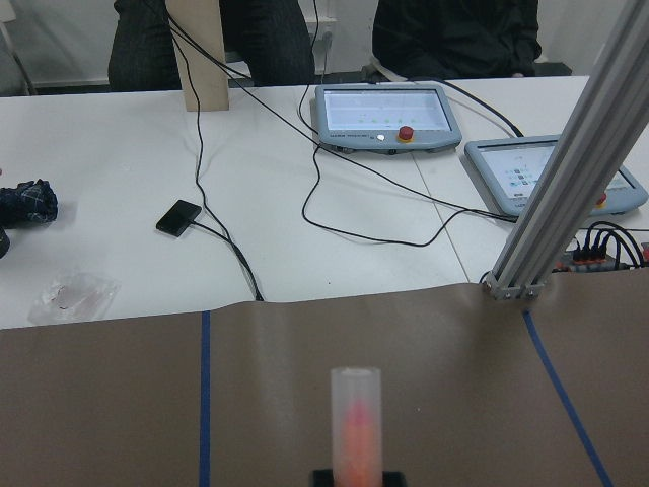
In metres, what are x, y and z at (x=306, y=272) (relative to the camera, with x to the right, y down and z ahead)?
(-0.029, 0.044, 0.766)

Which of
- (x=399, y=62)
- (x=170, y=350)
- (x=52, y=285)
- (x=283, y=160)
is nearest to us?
(x=170, y=350)

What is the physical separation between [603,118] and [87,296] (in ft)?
2.285

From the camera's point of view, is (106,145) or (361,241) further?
(106,145)

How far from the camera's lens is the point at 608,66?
38.7cm

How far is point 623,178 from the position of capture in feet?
3.043

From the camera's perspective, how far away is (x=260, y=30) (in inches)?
46.30

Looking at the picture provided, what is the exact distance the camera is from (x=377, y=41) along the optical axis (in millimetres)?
1433

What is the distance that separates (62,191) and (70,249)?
14.9cm

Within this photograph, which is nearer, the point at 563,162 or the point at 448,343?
the point at 563,162

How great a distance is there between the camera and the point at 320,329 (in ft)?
1.875

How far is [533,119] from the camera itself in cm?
110.2

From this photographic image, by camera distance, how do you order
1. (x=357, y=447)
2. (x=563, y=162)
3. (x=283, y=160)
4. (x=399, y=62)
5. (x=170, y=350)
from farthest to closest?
(x=399, y=62) > (x=283, y=160) > (x=170, y=350) > (x=563, y=162) > (x=357, y=447)

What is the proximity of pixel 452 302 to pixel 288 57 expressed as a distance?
0.797 meters

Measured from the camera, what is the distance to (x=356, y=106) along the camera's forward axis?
3.416 ft

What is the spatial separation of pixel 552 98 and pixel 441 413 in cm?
96.3

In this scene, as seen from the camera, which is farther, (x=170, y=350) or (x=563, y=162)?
(x=170, y=350)

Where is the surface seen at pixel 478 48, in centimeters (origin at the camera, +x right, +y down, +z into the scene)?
(45.7, -58.8, 140.0)

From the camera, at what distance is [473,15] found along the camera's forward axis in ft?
4.488

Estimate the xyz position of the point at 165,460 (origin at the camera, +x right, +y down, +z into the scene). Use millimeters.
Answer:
(-157, 212, 464)

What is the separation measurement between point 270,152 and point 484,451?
681 mm

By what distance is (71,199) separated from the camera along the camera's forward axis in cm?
84.2

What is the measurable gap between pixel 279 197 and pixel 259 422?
47.4 centimetres
